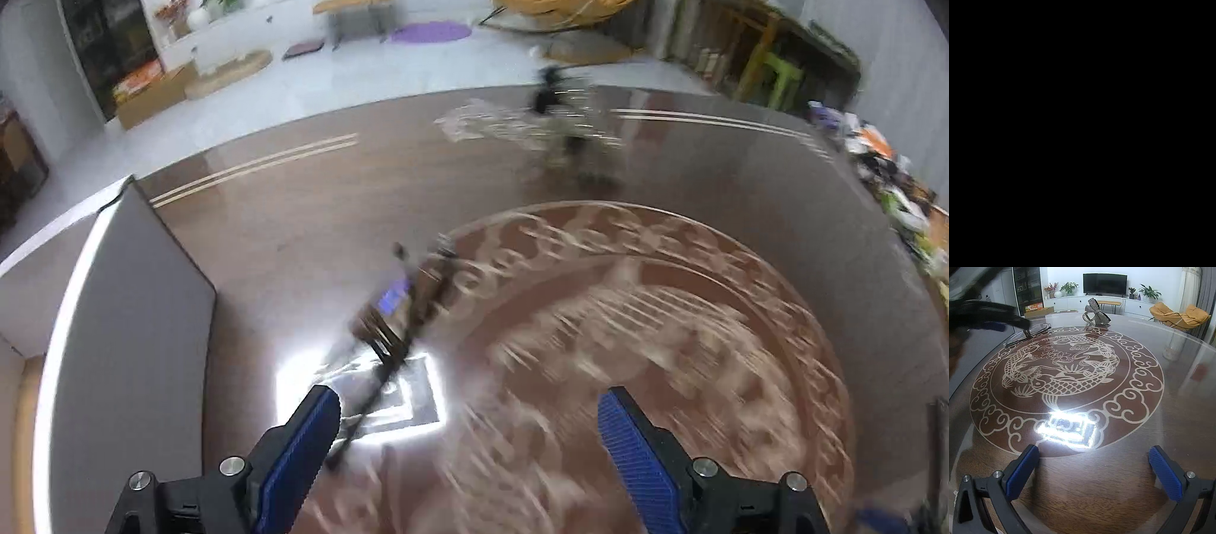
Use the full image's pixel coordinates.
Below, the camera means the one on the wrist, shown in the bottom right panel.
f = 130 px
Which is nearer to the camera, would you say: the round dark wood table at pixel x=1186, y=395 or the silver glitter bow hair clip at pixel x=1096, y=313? The round dark wood table
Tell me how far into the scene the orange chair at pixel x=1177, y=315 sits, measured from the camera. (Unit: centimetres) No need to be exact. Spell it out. One hundred six centimetres
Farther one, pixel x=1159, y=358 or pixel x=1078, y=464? Pixel x=1159, y=358
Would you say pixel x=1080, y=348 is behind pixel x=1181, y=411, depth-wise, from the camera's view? Yes
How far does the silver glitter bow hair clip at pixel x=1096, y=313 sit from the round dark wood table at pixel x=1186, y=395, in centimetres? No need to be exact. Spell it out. Thirty centimetres
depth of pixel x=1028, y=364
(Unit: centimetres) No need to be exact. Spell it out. Twenty-two centimetres
